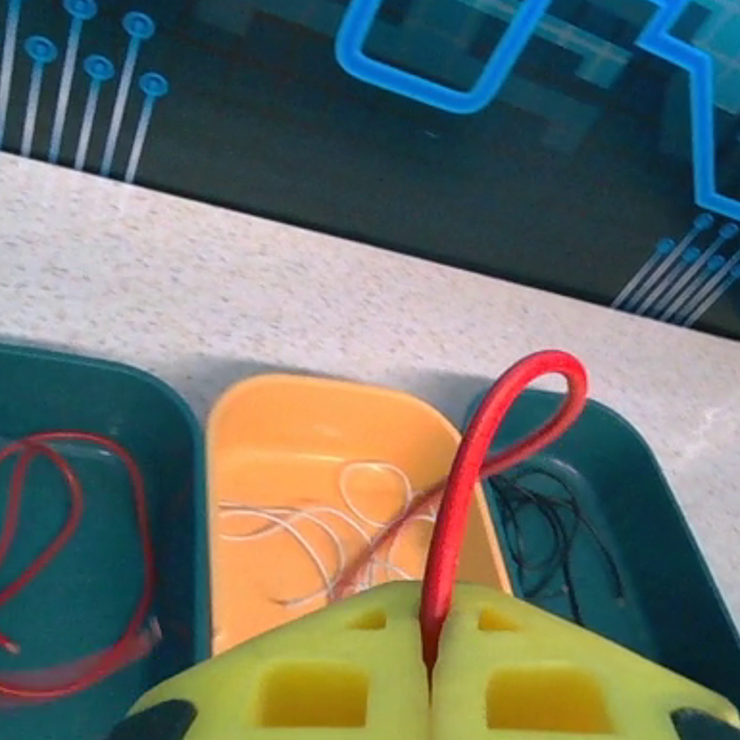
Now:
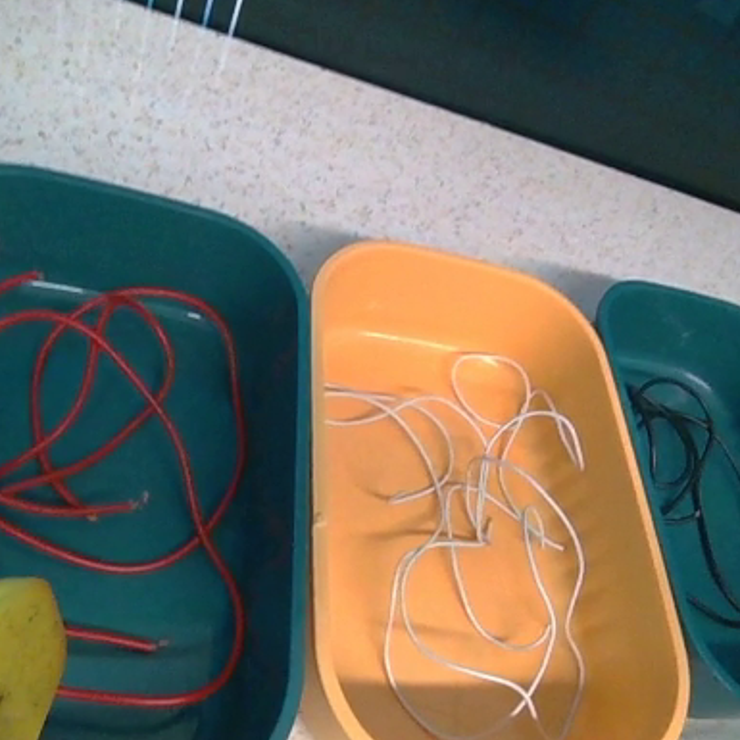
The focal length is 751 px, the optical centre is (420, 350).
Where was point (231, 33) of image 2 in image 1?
[129, 181]
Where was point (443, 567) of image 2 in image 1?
hidden
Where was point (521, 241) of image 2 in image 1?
[403, 351]
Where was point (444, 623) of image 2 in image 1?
hidden
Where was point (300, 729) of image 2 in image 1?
out of view
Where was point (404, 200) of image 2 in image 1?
[294, 324]
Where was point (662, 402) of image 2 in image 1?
[532, 490]
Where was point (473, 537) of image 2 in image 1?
hidden
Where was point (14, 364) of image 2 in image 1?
out of view
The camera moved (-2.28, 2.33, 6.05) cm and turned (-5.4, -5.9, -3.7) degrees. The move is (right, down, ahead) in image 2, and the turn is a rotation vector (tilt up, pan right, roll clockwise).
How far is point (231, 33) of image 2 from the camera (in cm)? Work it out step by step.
Same point in image 1: (129, 181)
Lens distortion: small
Corrected for the turn = (129, 181) rotated by (5.4, 5.9, 3.7) degrees = (222, 96)
Parallax in y = 96 - 33 = 63 px
Pixels from centre = 96 - 350 = -254 px
Depth = (focal length * move down - pixels from centre * move ahead) / parallax = (751 * 2.33 - (-254) * 6.05) / 63 = (1749.83 - (-1536.7)) / 63 = 3286.53 / 63 = 52.2 cm
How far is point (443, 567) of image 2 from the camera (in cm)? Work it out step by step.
Same point in image 1: hidden, so can't triangulate
Depth by eye: about 35.9 cm
